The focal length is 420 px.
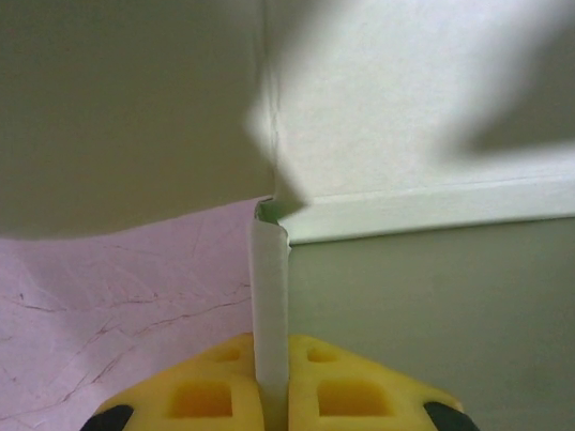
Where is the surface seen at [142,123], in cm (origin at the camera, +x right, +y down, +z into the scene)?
(-4.2, -2.7, 11.9)

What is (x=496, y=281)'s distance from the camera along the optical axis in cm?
11.4

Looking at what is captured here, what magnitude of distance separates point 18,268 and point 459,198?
0.402 ft

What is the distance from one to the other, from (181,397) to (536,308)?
0.309 ft

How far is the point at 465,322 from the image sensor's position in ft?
0.369

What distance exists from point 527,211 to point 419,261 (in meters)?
0.032

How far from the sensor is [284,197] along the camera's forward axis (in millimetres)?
113

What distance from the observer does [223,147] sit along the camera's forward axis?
119 millimetres

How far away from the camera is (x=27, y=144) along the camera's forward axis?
0.386ft

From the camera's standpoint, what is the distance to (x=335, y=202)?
0.113 m

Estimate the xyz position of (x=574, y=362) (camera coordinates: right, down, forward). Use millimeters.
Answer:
(73, 38, 110)

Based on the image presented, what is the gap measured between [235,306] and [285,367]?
0.138 feet

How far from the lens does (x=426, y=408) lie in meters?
0.063

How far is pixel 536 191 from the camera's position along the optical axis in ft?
0.375

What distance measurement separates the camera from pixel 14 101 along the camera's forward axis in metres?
0.119

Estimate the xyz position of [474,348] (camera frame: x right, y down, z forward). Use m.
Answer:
(0.049, 0.034, 0.111)

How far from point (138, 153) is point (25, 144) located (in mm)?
34

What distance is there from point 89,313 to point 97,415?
2.29 inches
